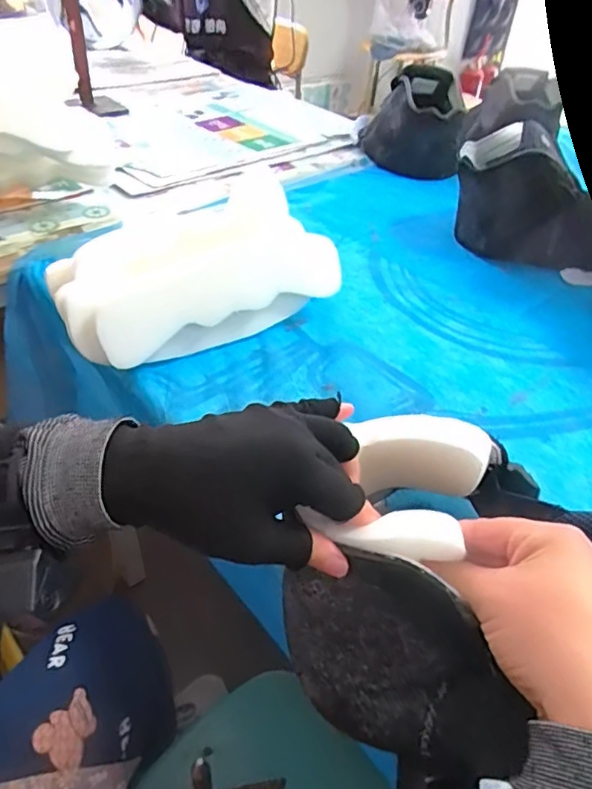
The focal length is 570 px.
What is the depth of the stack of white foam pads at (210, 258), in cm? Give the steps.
Edge pixels: (72, 345), (329, 239)
Real span: about 29.8 cm
Span in the image = sqrt((329 - 72)^2 + (345 - 239)^2) = 278 px
Depth = focal length * real span / span in the image = 570 * 29.8 / 278 = 61.1 cm
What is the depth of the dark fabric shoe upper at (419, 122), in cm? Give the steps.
Edge pixels: (414, 64), (414, 179)
Real span: about 20.6 cm
Span in the image = 179 - 64 = 115 px
Depth = focal length * real span / span in the image = 570 * 20.6 / 115 = 102.1 cm
